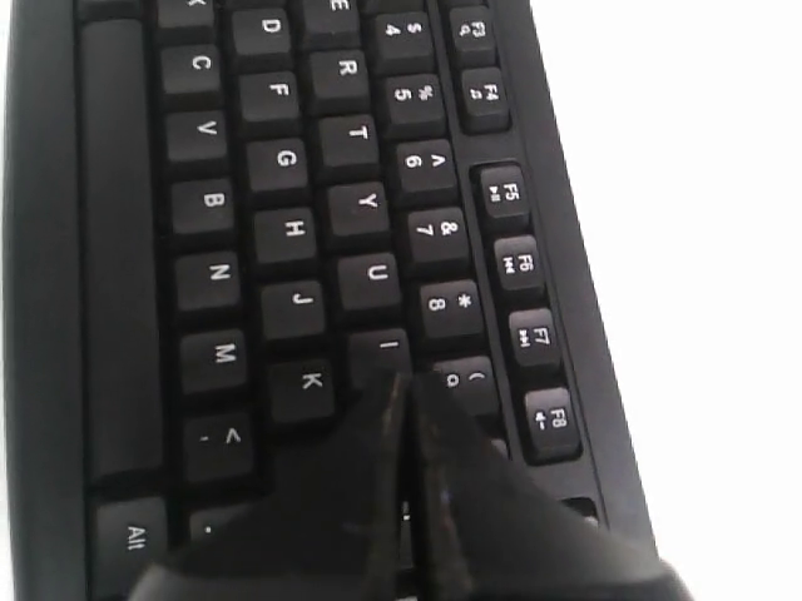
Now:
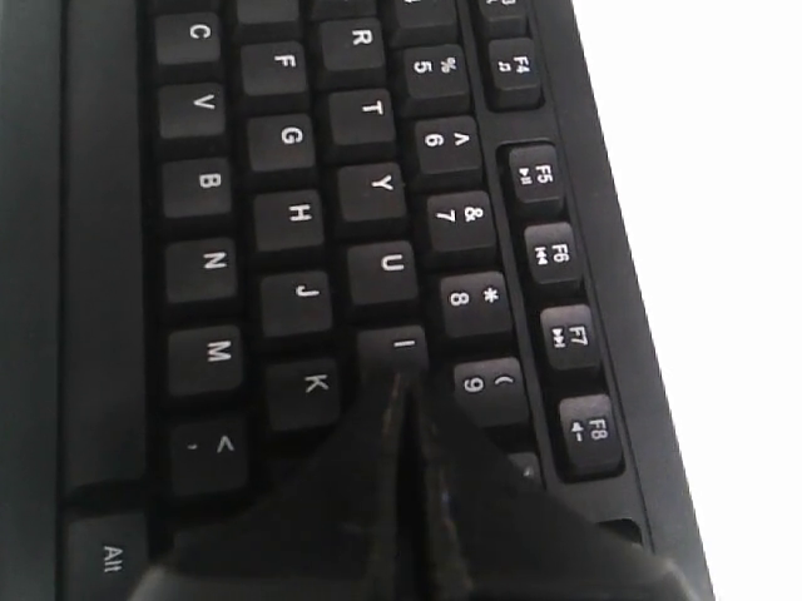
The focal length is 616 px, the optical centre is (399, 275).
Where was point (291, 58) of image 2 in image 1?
[284, 87]
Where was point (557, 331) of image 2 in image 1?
[522, 332]
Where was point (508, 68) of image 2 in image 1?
[479, 95]
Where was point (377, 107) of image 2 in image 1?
[362, 131]
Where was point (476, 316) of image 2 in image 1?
[452, 319]
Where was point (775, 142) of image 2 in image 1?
[720, 157]
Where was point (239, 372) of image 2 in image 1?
[244, 371]
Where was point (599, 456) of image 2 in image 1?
[559, 442]
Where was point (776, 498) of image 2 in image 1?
[717, 476]
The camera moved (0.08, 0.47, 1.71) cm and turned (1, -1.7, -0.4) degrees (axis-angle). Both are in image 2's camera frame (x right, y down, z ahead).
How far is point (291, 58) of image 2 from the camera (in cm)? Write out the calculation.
Match in image 1: (284, 87)
Lens distortion: small
With the camera's turn undone = (284, 87) rotated by (-1, 1.7, 0.4) degrees = (305, 99)
Shift in y = 99 - 58 = 41 px
Pixels from centre = 99 - 275 = -176 px
Depth = (focal length * move down - pixels from centre * move ahead) / shift = (616 * 0.47 - (-176) * 1.71) / 41 = (289.52 - (-300.96)) / 41 = 590.48 / 41 = 14.4 cm
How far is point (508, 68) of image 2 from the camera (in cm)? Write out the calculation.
Match in image 1: (479, 95)
Lens distortion: small
With the camera's turn undone = (479, 95) rotated by (-1, 1.7, 0.4) degrees = (498, 106)
Shift in y = 106 - 68 = 38 px
Pixels from centre = 106 - 275 = -169 px
Depth = (focal length * move down - pixels from centre * move ahead) / shift = (616 * 0.47 - (-169) * 1.71) / 38 = (289.52 - (-288.99)) / 38 = 578.51 / 38 = 15.2 cm
